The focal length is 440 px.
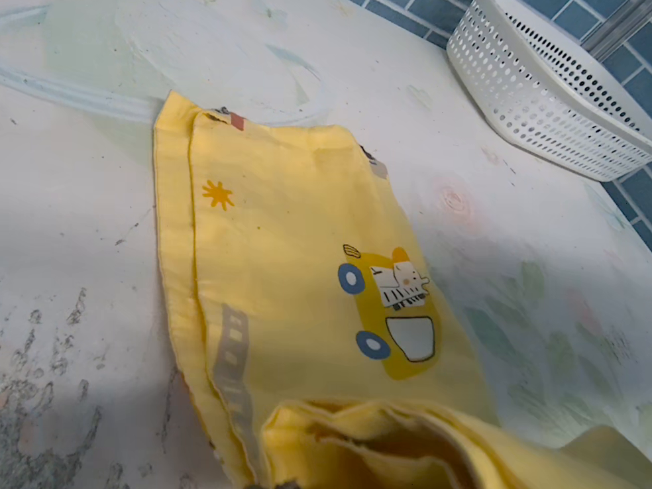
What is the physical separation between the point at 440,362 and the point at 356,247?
7.7 centimetres

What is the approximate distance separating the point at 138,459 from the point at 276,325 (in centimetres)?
7.9

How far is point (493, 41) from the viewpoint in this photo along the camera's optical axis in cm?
55.1

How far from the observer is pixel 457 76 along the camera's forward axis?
619 mm

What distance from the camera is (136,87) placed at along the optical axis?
0.827ft

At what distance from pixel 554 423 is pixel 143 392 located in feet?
0.891

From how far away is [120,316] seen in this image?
175 mm

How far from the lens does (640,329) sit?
49.3 cm

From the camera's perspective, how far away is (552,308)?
40.6 centimetres

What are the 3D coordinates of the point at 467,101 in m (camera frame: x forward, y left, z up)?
(0.585, -0.174, 0.170)

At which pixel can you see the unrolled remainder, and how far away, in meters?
(287, 238), 0.248 meters

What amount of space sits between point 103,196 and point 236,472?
0.129m

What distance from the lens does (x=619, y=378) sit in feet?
1.338

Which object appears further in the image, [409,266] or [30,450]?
[409,266]

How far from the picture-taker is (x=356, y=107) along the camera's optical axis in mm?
403

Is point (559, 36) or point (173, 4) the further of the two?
point (559, 36)

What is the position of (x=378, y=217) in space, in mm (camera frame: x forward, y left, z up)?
(303, -32, 17)

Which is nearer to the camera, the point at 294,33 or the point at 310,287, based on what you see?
the point at 310,287
